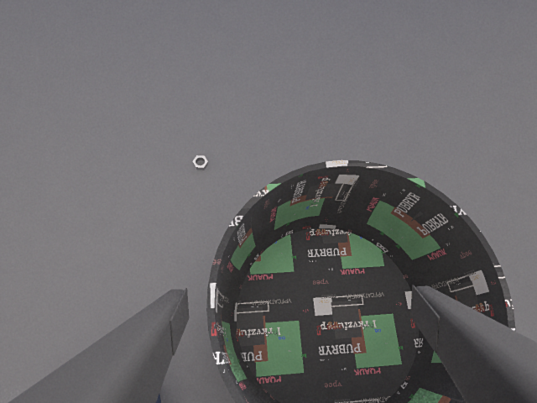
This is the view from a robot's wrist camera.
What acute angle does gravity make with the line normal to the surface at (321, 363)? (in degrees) 0
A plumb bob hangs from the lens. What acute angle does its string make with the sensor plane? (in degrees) 68
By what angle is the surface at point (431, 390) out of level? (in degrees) 80
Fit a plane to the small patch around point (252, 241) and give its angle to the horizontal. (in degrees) 80
